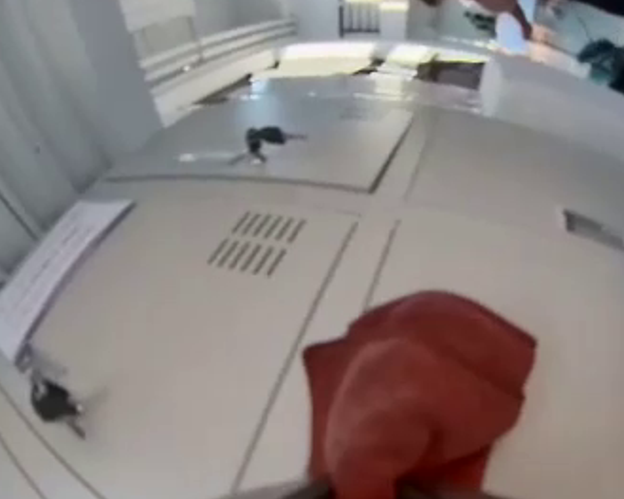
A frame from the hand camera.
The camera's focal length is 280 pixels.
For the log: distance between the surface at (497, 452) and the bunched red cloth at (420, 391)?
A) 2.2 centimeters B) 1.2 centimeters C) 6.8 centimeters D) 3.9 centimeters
C
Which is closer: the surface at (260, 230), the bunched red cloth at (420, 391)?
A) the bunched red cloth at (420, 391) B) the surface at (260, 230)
A
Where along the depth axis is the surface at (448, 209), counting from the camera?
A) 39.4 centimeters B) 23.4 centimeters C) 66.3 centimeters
B
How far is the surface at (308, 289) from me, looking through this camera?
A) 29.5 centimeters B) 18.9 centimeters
B
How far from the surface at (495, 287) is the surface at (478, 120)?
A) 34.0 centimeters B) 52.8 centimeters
A
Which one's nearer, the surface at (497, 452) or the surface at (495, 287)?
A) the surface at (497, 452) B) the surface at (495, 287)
A
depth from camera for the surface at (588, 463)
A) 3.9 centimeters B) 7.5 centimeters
B
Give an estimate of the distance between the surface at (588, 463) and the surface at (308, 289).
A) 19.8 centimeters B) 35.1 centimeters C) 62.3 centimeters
A
